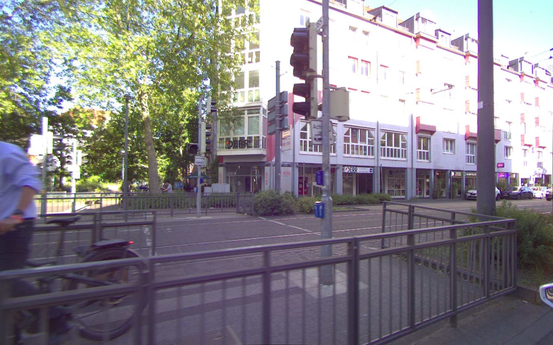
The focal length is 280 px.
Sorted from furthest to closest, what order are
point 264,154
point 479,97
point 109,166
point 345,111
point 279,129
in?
point 109,166 → point 264,154 → point 279,129 → point 479,97 → point 345,111

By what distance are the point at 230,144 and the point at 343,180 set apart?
13.1m

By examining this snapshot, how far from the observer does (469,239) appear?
5021 millimetres

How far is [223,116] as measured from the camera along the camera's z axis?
19057mm

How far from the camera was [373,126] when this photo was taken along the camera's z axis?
25.8m

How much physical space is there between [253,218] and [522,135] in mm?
43997

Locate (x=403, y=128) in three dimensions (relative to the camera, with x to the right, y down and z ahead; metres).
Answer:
(12.24, -4.39, 27.74)

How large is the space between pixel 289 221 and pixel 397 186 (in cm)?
2545

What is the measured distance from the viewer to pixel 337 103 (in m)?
3.98

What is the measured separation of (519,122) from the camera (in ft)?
125

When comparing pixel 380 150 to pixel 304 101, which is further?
pixel 380 150

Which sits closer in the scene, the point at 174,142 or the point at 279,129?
the point at 279,129

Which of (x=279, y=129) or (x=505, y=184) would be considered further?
(x=505, y=184)

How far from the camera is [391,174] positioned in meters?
31.2

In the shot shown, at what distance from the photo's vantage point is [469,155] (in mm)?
33366

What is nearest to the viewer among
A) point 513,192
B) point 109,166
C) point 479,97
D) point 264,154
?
point 479,97

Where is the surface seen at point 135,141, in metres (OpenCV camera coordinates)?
(-14.37, -3.19, 28.46)

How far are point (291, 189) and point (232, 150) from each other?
5.30 m

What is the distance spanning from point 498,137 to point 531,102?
33.6 ft

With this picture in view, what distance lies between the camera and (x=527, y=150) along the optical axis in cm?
3968

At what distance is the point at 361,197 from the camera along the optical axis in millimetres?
22021

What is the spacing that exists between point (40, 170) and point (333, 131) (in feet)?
10.7

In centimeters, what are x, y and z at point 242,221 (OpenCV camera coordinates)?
(-124, 152, 960)
